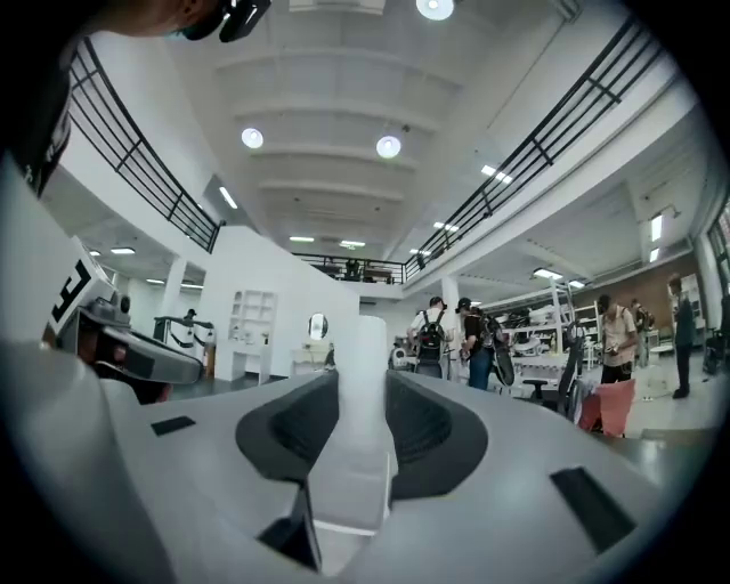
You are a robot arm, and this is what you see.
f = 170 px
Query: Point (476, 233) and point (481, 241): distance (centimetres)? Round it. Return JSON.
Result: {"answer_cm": 15}
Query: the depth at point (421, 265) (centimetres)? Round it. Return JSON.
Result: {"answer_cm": 476}
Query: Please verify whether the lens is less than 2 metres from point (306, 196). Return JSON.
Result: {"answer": false}
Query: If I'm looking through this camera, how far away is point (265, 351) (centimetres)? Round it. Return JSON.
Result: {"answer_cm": 287}
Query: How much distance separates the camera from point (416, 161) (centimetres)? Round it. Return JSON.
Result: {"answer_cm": 420}
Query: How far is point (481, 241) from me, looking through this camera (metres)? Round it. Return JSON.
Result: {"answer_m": 2.30}
